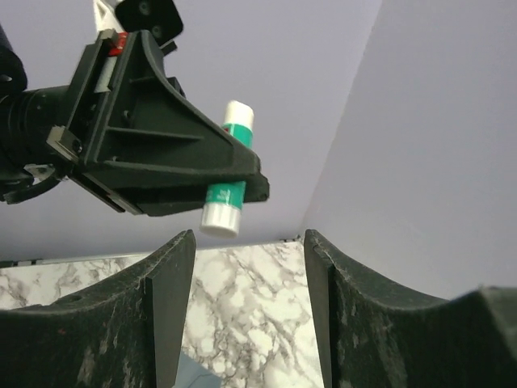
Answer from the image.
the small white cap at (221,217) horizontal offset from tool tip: Left 1.3 centimetres
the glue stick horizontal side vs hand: Left
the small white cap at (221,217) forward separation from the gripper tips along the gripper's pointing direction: 1.0 centimetres
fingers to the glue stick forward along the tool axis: 2.0 centimetres
